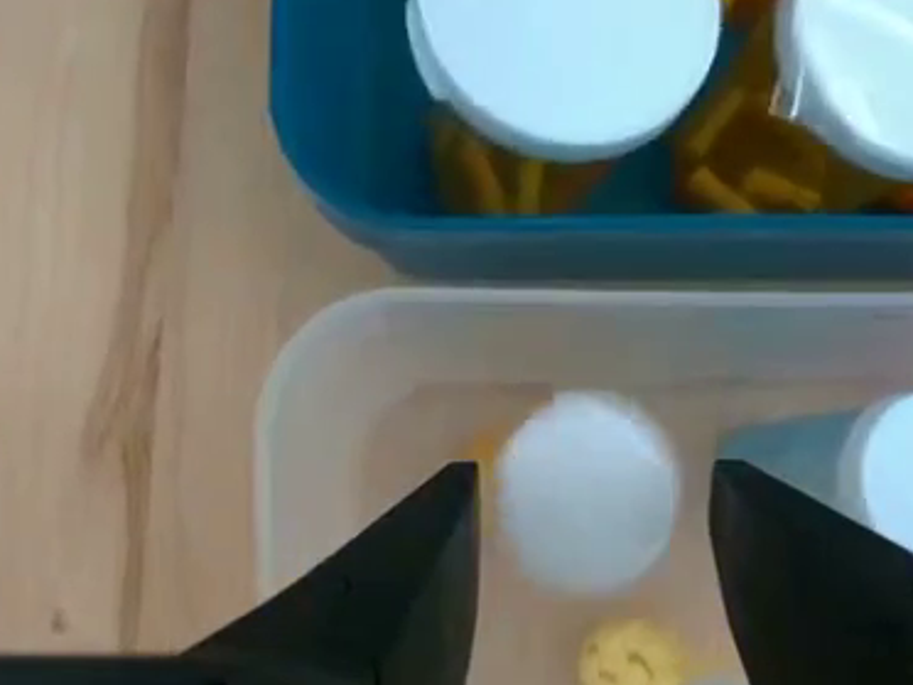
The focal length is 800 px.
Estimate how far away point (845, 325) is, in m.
0.18
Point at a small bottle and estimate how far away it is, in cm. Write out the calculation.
Position in the image: (565, 6)
Edge pixels: (416, 62), (710, 62)
Span in the image = 710 - 416 = 294 px
Actual span ~ 4.2 cm
Depth = focal length * actual span / span in the image = 800 * 4.2 / 294 = 11.4 cm
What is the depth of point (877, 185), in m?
0.13
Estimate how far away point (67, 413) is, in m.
0.16
